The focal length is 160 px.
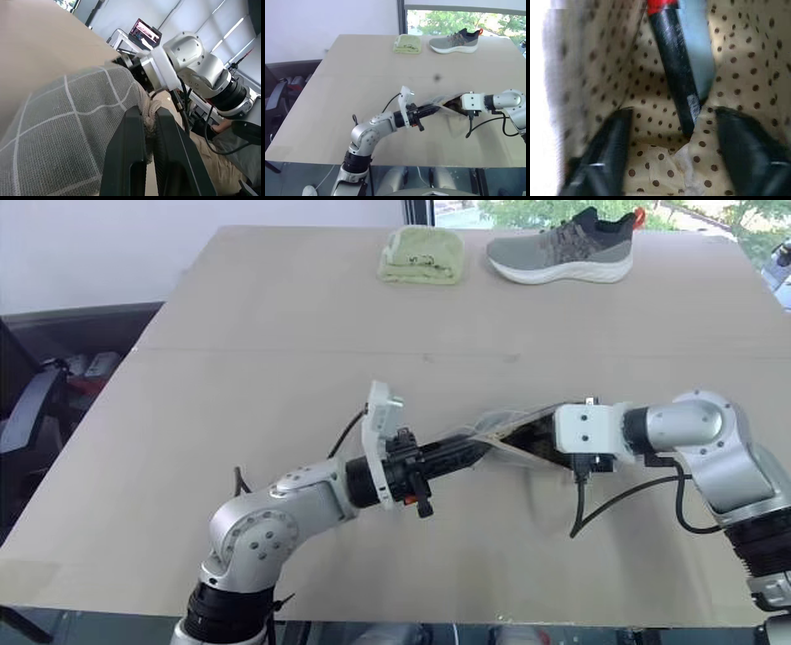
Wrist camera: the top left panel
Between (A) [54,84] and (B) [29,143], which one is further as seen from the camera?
(A) [54,84]

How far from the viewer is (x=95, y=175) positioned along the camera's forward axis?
89 mm

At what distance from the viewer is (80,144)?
96 millimetres

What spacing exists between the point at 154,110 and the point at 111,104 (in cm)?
3.5

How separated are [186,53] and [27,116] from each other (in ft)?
0.665

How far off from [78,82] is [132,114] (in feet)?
0.206

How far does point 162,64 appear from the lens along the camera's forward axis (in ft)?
0.576

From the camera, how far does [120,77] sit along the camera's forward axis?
4.88 inches

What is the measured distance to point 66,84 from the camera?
12.8 cm

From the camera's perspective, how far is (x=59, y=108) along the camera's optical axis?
0.363 ft

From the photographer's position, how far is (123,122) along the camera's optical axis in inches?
3.06

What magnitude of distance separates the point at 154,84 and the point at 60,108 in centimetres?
10.7

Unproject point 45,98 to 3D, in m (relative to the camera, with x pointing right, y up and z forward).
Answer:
(-0.067, 0.001, 0.128)

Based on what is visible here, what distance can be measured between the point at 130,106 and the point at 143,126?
3.4 cm

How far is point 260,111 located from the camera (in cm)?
26.2

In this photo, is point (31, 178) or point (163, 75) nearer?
point (31, 178)

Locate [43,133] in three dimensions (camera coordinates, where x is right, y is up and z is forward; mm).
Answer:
(-53, -21, 99)

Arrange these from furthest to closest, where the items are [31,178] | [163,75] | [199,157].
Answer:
[163,75] → [31,178] → [199,157]

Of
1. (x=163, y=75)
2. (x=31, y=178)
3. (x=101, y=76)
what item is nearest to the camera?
(x=31, y=178)

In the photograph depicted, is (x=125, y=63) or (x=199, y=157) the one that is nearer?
(x=199, y=157)

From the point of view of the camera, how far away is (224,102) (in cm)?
26.7

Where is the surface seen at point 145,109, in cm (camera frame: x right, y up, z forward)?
(0.9, -0.6, 9.5)

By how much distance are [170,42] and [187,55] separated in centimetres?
3.1
